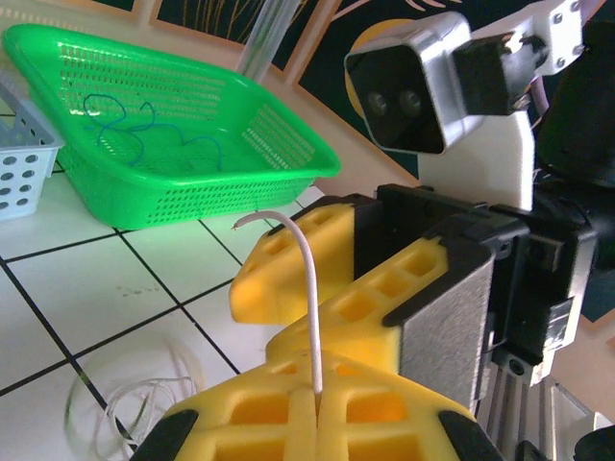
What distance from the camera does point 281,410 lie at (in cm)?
7.2

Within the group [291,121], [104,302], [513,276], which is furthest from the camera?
[291,121]

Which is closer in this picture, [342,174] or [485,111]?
[485,111]

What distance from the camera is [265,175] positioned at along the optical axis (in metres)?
0.411

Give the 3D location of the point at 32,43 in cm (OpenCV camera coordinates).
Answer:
(-27.6, -19.1, 38.0)

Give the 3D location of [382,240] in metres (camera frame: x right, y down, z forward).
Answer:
(0.035, 0.004, 0.173)

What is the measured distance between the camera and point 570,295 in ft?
0.396

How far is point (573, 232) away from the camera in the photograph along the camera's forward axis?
11.7 cm

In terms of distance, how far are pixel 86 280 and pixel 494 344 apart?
1.033 feet

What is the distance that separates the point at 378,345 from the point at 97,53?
501 millimetres

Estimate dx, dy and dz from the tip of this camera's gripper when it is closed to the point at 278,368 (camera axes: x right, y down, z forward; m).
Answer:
(-0.007, -0.005, -0.013)

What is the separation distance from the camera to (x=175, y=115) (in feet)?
1.890

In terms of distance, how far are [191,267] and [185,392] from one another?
13.6 cm

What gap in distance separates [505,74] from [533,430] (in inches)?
21.07

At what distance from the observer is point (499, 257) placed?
0.120 m

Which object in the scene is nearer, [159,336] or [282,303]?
[282,303]

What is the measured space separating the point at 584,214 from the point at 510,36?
0.090 meters

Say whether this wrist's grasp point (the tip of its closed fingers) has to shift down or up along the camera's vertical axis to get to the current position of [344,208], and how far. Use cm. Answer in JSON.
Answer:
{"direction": "up", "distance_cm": 4.4}

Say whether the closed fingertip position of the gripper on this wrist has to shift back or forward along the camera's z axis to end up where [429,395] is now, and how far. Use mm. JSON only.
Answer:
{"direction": "back", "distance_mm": 24}

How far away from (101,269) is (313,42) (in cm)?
58.5

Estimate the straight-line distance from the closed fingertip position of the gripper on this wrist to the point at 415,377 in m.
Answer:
0.032

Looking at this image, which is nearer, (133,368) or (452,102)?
(452,102)

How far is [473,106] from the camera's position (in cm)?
12.6

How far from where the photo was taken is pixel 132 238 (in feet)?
1.249

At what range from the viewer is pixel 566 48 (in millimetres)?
120

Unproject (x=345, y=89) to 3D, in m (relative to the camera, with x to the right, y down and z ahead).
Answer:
(0.074, -0.267, 0.710)

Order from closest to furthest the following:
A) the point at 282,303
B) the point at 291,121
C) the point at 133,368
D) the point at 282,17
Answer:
1. the point at 282,303
2. the point at 133,368
3. the point at 291,121
4. the point at 282,17
